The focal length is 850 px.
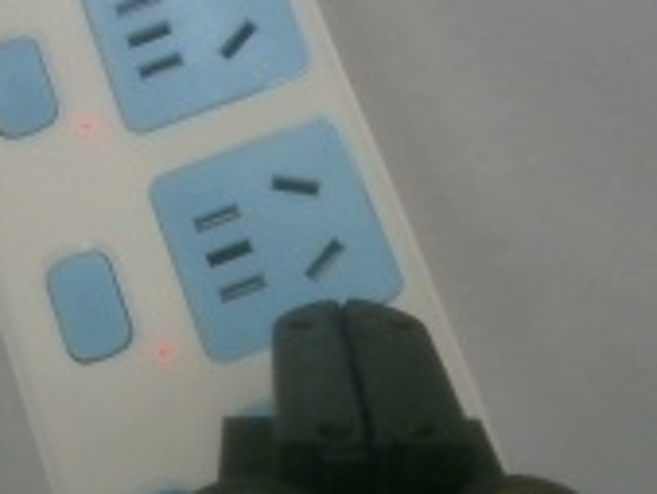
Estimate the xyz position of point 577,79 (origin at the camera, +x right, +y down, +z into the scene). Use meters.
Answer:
(0.050, -0.033, 0.177)

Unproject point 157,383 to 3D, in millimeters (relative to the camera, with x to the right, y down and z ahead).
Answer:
(-28, 22, 134)

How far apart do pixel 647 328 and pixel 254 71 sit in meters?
0.089

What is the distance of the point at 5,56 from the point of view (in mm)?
146

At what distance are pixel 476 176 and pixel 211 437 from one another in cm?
7.6

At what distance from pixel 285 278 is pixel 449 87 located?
62 millimetres

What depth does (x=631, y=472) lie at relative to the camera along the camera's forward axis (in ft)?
0.527

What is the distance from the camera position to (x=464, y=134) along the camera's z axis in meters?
0.174

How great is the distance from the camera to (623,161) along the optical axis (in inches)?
6.83

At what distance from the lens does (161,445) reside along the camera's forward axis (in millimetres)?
132

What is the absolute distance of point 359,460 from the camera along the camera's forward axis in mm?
77

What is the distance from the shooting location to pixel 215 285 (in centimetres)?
13.8

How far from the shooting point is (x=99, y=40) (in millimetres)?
147

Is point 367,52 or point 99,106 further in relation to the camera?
point 367,52

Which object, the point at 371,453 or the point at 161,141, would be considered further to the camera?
the point at 161,141

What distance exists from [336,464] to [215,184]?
0.074 metres
